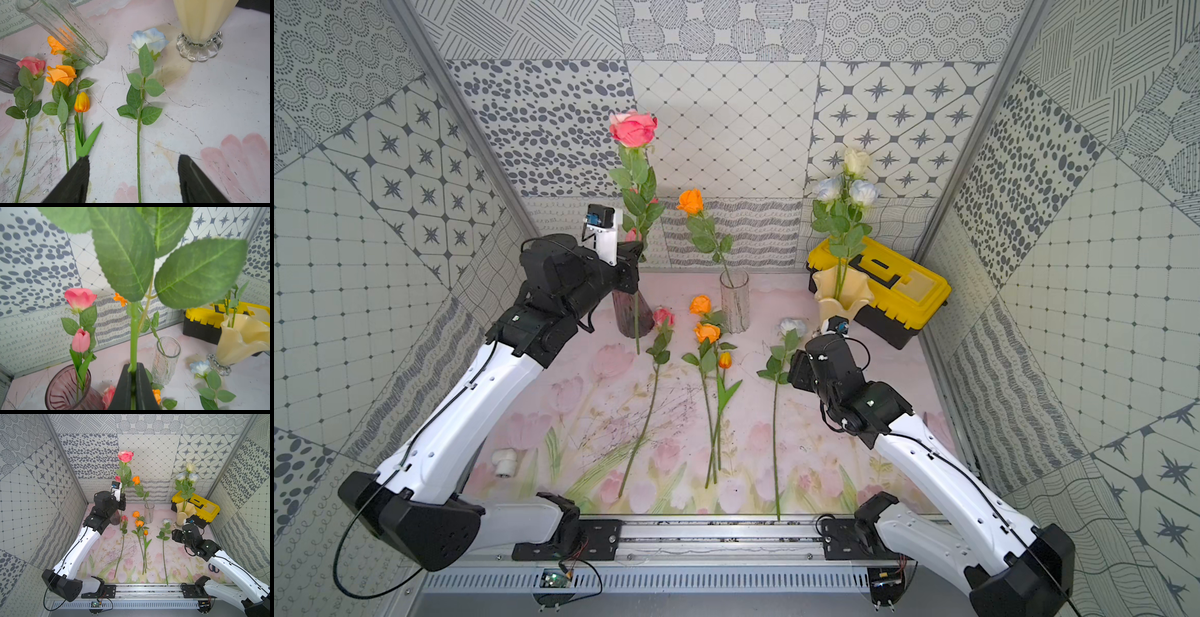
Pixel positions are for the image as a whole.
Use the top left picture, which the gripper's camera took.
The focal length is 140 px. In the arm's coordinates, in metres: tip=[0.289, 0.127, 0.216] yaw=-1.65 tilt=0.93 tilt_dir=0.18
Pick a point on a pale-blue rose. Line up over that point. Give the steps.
Pale-blue rose: at (149, 40)
Going straight down, the gripper lands at: (169, 156)
Error right in the image ≈ -0.012 m
Error up in the image ≈ 0.198 m
Image right, in the arm's axes = (cos(yaw), sin(yaw)) = (cos(-1.65), sin(-1.65)) = (-0.079, -0.997)
Image up, in the arm's axes = (-sin(yaw), cos(yaw)) = (0.997, -0.079)
Move = error right × image right + error up × image up = -0.012 × (-0.079, -0.997) + 0.198 × (0.997, -0.079) = (0.198, -0.004) m
Target = tip + move = (0.289, 0.127) + (0.198, -0.004) = (0.487, 0.123) m
Distance to move = √(0.198² + (-0.004)²) = 0.198 m
Lined up before the move (within 0.02 m)? 0.198 ≥ 0.02, so no
